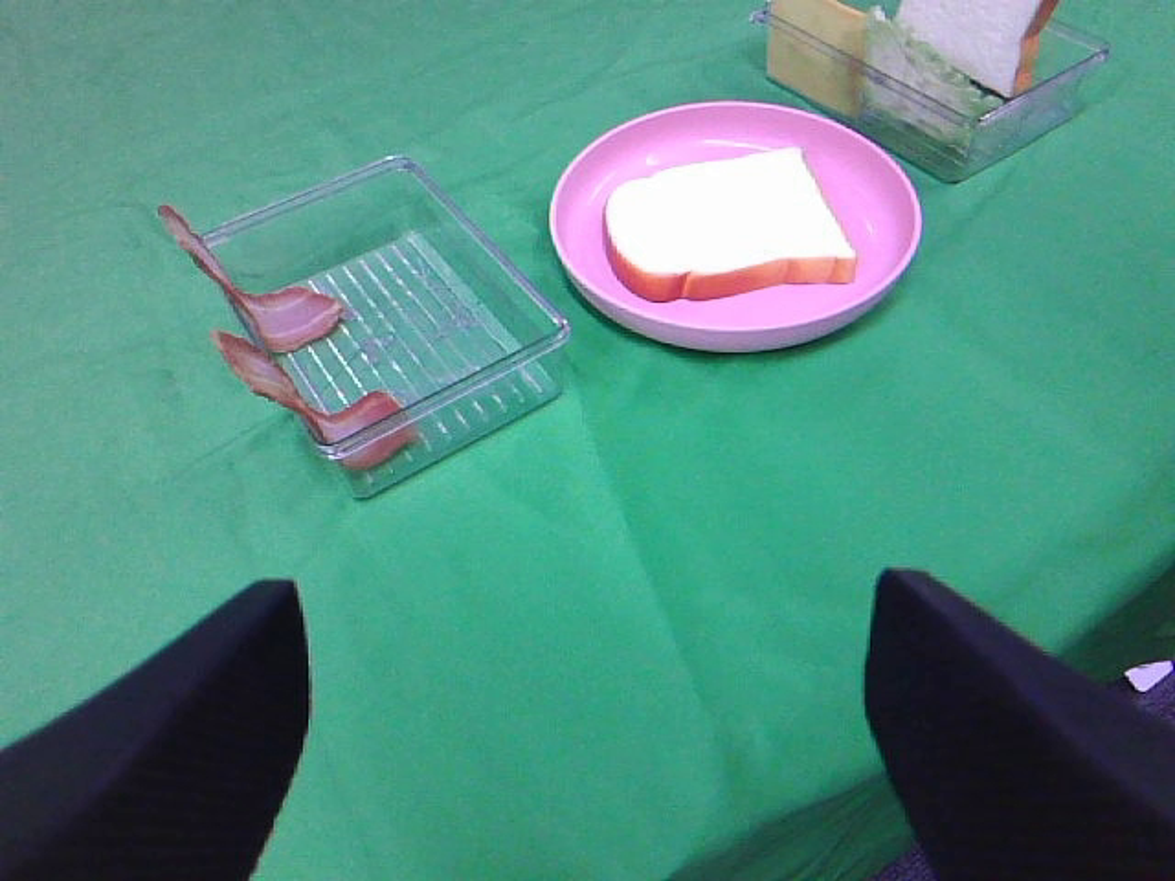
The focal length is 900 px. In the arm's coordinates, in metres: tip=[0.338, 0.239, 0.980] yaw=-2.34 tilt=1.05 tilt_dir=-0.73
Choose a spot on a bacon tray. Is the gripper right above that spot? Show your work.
Bacon tray: pixel (478, 276)
Going straight down, the gripper lands: below the picture
Error right in the picture ≈ -0.072 m
Error up in the picture ≈ 0.331 m
Picture right, in the arm's axes = (cos(yaw), sin(yaw)) = (cos(-2.34), sin(-2.34)) = (-0.696, -0.718)
Picture up, in the arm's axes = (-sin(yaw), cos(yaw)) = (0.718, -0.696)
Move = error right × picture right + error up × picture up = -0.072 × (-0.696, -0.718) + 0.331 × (0.718, -0.696) = (0.288, -0.179) m
New position = tip + move = (0.338, 0.239) + (0.288, -0.179) = (0.626, 0.060) m
Distance to move = √(0.288² + (-0.179)²) = 0.339 m
Lined up (within 0.02 m)? 0.339 ≥ 0.02, so no
